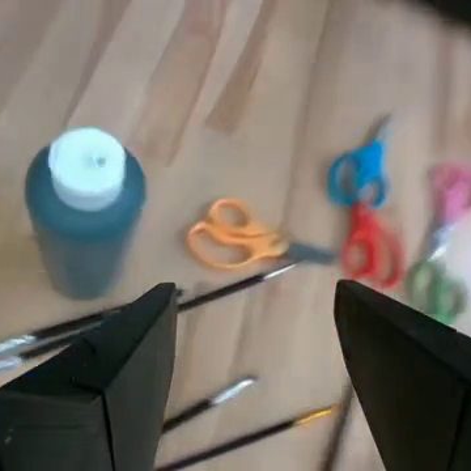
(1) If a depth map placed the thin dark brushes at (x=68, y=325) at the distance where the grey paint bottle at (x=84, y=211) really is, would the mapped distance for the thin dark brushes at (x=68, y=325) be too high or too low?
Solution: too low
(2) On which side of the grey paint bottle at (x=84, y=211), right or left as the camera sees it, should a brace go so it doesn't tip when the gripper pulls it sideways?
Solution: right
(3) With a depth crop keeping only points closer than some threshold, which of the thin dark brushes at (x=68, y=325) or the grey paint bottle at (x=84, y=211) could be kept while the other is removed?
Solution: the grey paint bottle
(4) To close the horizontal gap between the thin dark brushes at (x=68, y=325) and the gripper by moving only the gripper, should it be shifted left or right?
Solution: left
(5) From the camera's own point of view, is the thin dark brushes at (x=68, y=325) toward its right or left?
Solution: left
